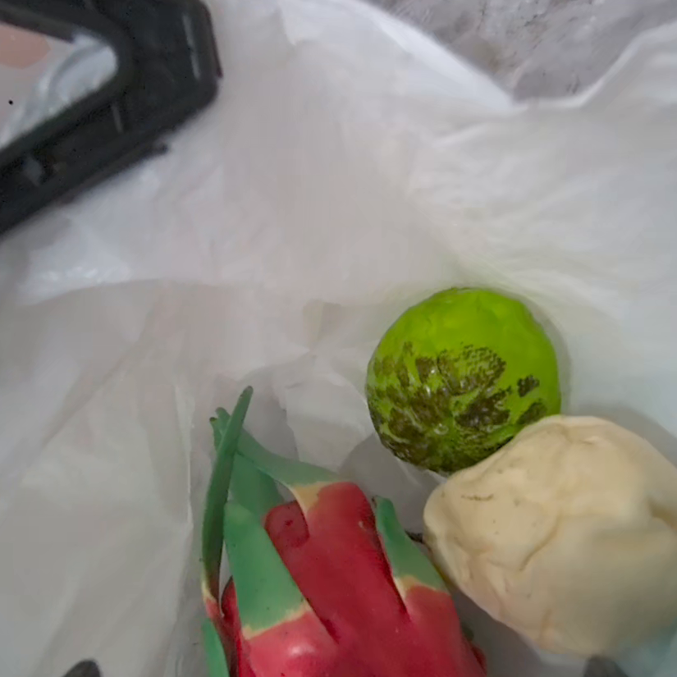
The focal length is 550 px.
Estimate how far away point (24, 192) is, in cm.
8.4
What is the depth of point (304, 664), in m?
0.154
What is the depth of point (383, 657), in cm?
15.8
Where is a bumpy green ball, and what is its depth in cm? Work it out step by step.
Position in the image: (462, 372)
Endpoints: (376, 428), (538, 325)
Span in pixels = √((538 - 376)² + (428 - 325)²) = 192 px
Actual span ≈ 7.0 cm
Depth = focal length · actual span / span in pixels = 550 · 7.0 / 192 = 20.1 cm
